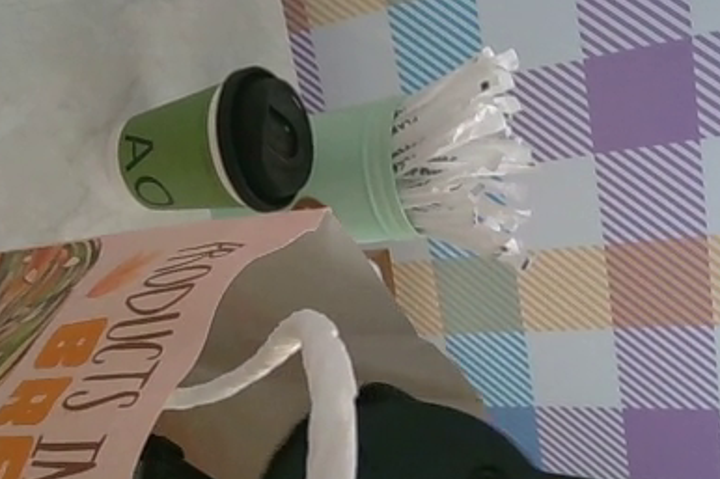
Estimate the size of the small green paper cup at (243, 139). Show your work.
Actual size ≈ 12.6 cm
Edges: (118, 139), (312, 139)
Size in the image = 312 - 118 = 194 px
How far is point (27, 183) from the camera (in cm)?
43.1
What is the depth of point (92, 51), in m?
0.48
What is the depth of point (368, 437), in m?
0.15
